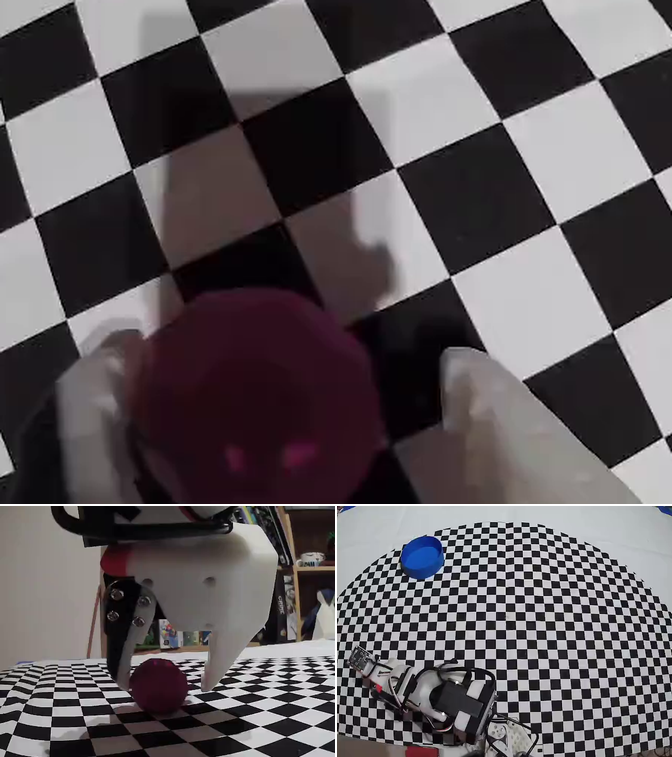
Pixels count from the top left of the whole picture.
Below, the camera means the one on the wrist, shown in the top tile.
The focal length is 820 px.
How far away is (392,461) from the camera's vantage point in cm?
12.4

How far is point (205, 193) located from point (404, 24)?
4.7cm

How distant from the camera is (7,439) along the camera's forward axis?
0.127 m

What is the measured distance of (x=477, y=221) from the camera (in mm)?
132

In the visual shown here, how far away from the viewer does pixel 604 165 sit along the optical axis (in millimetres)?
133

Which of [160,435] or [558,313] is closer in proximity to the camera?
[160,435]

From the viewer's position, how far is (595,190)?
0.132m

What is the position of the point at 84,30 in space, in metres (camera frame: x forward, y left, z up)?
(0.146, 0.050, 0.043)

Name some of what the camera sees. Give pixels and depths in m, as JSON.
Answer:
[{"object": "ball", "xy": [254, 411], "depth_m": 0.099}]

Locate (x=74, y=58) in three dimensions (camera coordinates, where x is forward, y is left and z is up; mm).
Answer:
(145, 50, 37)

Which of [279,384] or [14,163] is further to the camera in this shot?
[14,163]

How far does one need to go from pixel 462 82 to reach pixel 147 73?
0.057m

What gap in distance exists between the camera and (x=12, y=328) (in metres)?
0.132

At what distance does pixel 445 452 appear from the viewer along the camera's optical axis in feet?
0.406

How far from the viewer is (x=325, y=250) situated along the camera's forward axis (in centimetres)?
13.2

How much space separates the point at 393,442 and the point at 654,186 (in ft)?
0.205

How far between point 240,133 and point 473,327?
0.051 meters

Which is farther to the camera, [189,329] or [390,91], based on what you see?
[390,91]
